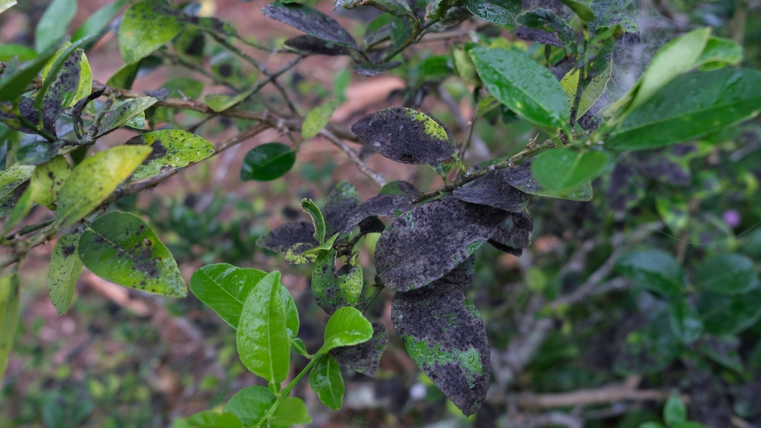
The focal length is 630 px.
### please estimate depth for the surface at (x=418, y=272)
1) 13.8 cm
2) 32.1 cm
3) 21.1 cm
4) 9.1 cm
2) 32.1 cm

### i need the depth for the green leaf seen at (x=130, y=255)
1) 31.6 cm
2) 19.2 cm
1) 31.6 cm

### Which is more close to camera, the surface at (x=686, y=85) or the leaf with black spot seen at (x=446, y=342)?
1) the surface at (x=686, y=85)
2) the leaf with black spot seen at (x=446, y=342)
1) the surface at (x=686, y=85)

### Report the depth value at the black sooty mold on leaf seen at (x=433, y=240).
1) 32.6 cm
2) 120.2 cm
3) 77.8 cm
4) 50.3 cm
1) 32.6 cm

